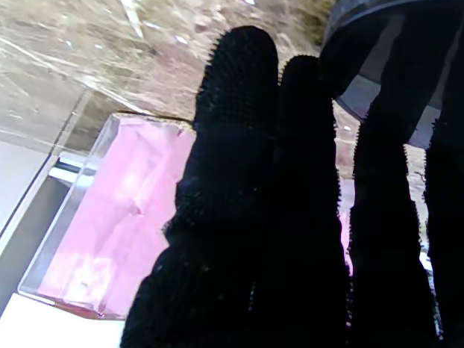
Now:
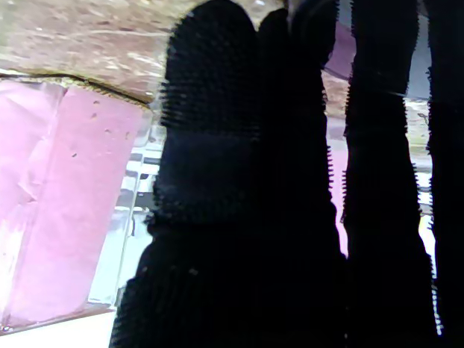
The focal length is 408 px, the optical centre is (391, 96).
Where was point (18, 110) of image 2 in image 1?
[142, 141]
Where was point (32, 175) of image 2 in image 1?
[144, 193]
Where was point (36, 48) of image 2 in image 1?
[180, 98]
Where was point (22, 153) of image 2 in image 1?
[139, 175]
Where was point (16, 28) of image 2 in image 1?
[178, 83]
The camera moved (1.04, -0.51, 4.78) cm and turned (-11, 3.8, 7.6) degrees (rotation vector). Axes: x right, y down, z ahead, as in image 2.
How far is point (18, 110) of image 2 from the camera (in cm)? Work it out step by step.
Same point in image 1: (142, 141)
Lens distortion: too large to triangulate
Depth ≈ 18.5 cm
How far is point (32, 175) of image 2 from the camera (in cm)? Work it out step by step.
Same point in image 1: (144, 193)
Lens distortion: too large to triangulate
Depth ≈ 17.8 cm
